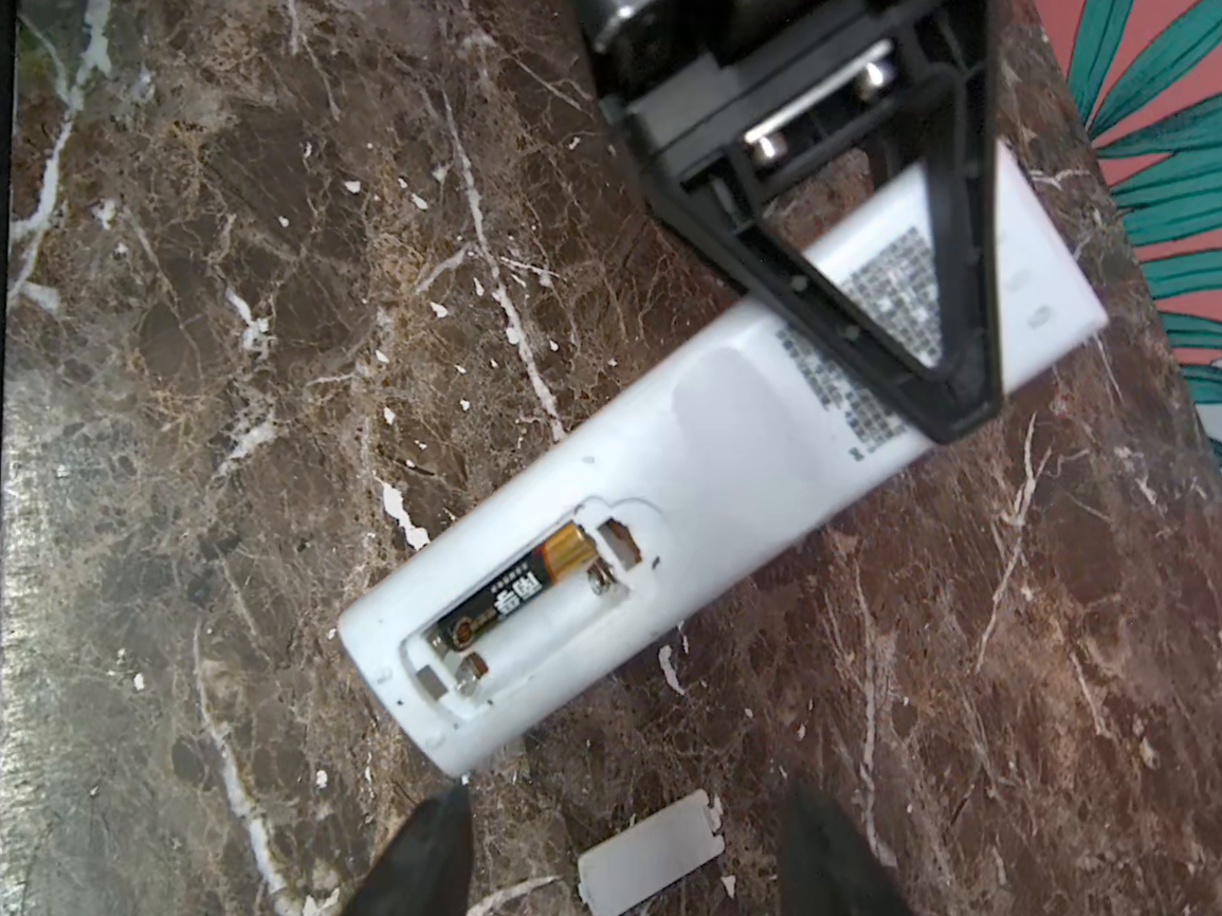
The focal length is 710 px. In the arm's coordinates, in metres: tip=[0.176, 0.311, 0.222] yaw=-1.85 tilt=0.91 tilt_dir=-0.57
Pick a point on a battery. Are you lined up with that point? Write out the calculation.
Battery: at (561, 552)
Spot straight below the gripper: (422, 772)
Gap right in the picture: about 0.006 m
Gap up in the picture: about 0.048 m
Picture right, in the arm's axes = (cos(yaw), sin(yaw)) = (cos(-1.85), sin(-1.85)) = (-0.276, -0.961)
Picture up, in the arm's axes = (-sin(yaw), cos(yaw)) = (0.961, -0.276)
Move = gap right * picture right + gap up * picture up = 0.006 * (-0.276, -0.961) + 0.048 * (0.961, -0.276) = (0.044, -0.019) m
Target = tip + move = (0.176, 0.311) + (0.044, -0.019) = (0.220, 0.292) m
Distance to move = sqrt(0.044^2 + (-0.019)^2) = 0.048 m
Lined up (within 0.02 m)? 0.048 >= 0.02, so no
